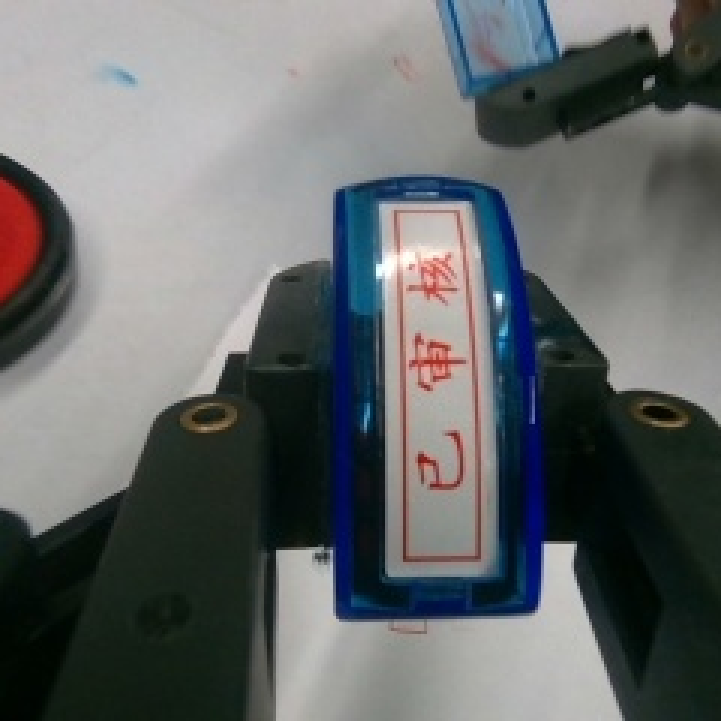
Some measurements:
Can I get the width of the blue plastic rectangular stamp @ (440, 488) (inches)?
1.0
